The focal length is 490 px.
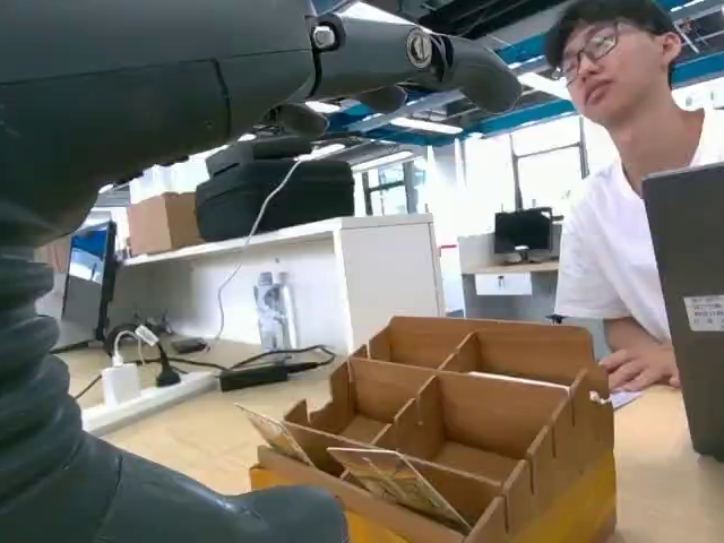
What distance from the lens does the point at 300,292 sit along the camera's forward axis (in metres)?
1.02

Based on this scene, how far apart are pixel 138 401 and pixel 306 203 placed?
14.63 inches

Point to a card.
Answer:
(396,481)

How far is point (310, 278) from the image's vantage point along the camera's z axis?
1.00 metres

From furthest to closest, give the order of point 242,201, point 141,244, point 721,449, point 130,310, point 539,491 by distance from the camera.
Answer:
point 130,310 > point 141,244 > point 242,201 > point 721,449 > point 539,491

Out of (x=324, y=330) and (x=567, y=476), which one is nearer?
(x=567, y=476)

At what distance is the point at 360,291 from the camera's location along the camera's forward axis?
0.66 metres

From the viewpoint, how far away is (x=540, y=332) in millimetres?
334

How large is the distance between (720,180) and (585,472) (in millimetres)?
194

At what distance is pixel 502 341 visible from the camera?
35.9 cm

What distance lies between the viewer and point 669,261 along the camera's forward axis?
32.0 cm

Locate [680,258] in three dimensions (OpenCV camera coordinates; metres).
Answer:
(0.216, -0.009, 0.313)

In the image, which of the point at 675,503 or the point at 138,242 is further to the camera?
the point at 138,242

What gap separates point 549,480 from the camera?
10.08 inches

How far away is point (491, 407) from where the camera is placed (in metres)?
0.32

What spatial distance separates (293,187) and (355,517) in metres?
0.56

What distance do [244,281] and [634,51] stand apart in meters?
0.90

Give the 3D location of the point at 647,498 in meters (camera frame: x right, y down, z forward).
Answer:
(0.211, 0.168, 0.339)
